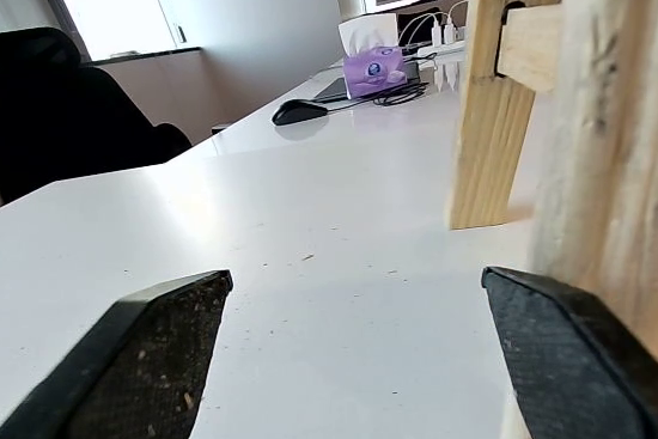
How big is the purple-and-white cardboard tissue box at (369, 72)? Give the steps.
True size ≈ 11.2 cm
Endpoints: (346, 79), (403, 62)
Size in the image = √((403 - 346)² + (79 - 62)²) = 59 px
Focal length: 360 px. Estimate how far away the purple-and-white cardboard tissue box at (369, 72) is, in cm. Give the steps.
Distance from the camera = focal length × true size / size in the image = 360 × 11.2 / 59 = 68.3 cm
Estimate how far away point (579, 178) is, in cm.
7.5
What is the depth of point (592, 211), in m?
0.076
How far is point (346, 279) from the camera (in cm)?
22.7
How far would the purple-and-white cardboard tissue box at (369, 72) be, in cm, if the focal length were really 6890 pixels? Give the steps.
Distance from the camera = focal length × true size / size in the image = 6890 × 11.2 / 59 = 1307.9 cm
